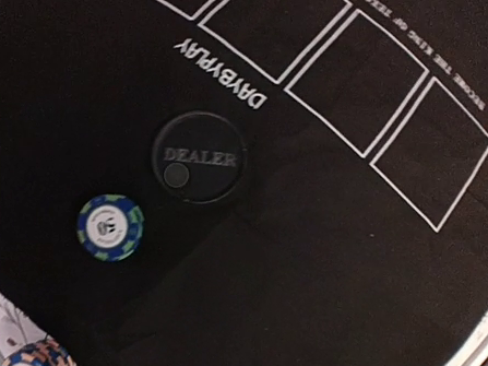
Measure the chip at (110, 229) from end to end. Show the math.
True size ≈ 4.1 cm
Opposite edges: (110, 195), (110, 260)
Size in the image = 260 - 195 = 65 px
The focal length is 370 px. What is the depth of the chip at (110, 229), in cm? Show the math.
Distance = focal length · true size / size in the image = 370 · 4.1 / 65 = 23.3 cm
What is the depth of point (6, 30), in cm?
22.9
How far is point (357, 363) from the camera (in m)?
0.239
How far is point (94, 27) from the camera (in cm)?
23.5
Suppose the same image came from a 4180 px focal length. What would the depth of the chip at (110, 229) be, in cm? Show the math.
Distance = focal length · true size / size in the image = 4180 · 4.1 / 65 = 263.7 cm
